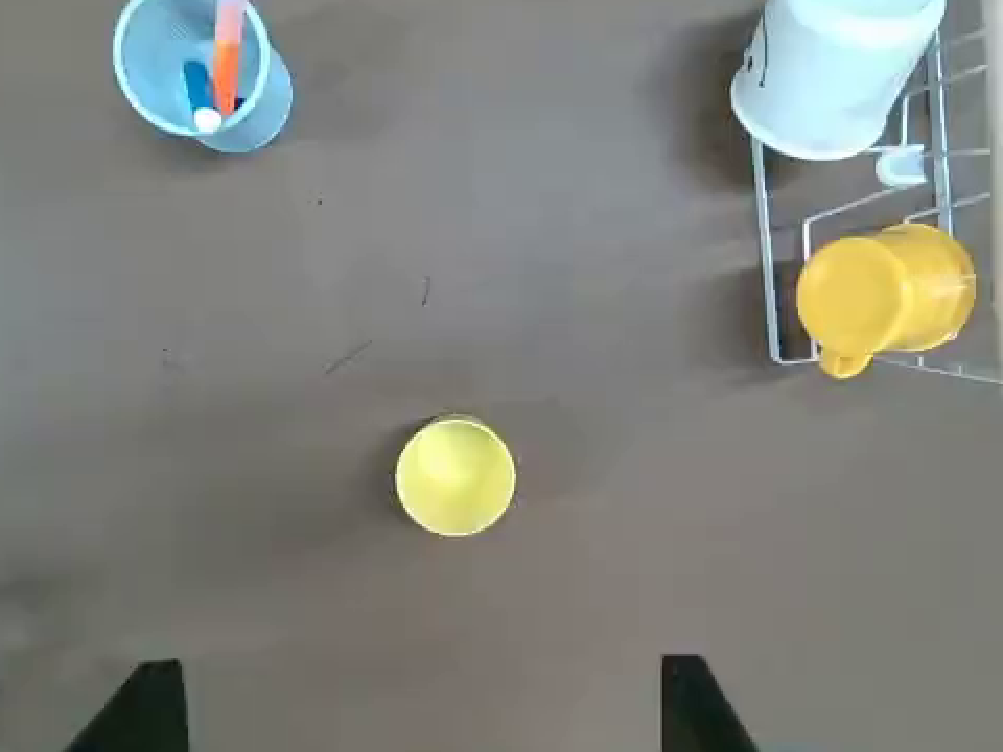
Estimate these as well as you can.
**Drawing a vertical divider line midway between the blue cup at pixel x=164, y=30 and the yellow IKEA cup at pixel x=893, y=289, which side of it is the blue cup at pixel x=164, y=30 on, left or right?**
Left.

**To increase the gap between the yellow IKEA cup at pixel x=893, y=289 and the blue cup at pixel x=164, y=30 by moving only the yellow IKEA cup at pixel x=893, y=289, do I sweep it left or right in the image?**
Right.

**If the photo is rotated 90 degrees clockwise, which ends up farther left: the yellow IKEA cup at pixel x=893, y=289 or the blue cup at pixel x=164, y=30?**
The yellow IKEA cup.

